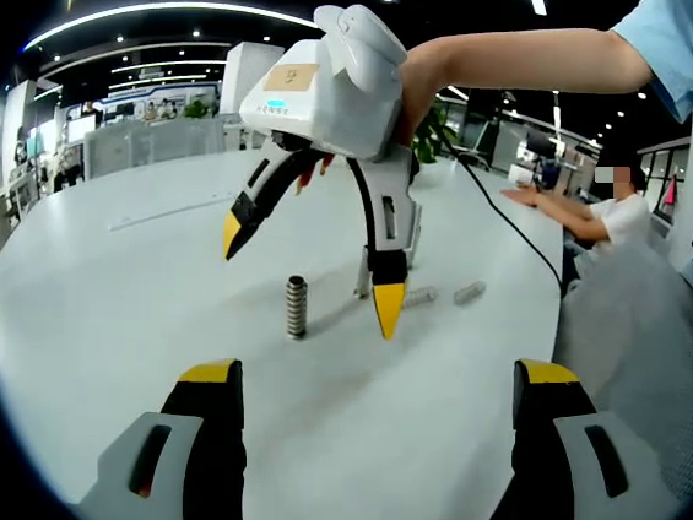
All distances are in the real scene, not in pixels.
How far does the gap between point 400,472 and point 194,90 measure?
247.96 inches

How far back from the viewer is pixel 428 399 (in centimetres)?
16.8

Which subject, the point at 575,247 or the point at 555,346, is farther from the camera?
the point at 575,247

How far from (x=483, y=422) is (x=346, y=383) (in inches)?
4.32

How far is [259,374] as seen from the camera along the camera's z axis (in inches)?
6.83

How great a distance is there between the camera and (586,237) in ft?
2.108

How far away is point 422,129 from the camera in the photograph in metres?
0.633

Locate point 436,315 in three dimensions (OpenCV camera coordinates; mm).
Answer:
(91, 58, 252)

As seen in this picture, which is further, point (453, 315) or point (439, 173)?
point (439, 173)

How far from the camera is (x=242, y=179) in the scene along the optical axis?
23.66 inches

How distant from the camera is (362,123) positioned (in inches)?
4.08

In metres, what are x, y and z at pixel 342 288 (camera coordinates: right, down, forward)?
(-0.004, 0.031, 0.278)

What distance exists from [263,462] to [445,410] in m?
0.132

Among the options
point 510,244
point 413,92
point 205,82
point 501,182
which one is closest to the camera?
point 413,92

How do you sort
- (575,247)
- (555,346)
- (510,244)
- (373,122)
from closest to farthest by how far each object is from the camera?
(373,122), (555,346), (510,244), (575,247)

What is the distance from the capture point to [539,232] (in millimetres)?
557

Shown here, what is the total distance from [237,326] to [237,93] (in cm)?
552.0

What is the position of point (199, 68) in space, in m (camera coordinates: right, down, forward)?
(-3.509, -4.255, 3.971)

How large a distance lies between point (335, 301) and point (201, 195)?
40.8 cm

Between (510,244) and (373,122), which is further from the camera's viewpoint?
(510,244)

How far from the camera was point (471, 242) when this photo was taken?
0.431 metres

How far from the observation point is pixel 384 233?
156 millimetres

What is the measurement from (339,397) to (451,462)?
92 millimetres
